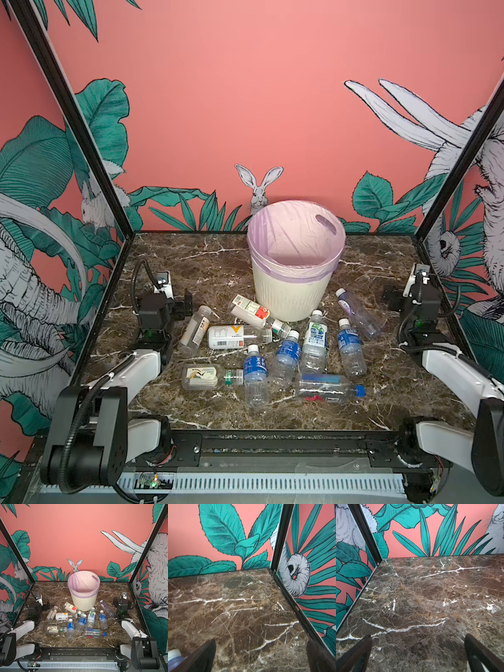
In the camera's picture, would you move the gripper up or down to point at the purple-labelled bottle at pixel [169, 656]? down
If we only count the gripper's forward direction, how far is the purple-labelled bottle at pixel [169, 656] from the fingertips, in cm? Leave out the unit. 5.0
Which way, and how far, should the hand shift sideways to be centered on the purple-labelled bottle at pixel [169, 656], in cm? 17.6 to the left
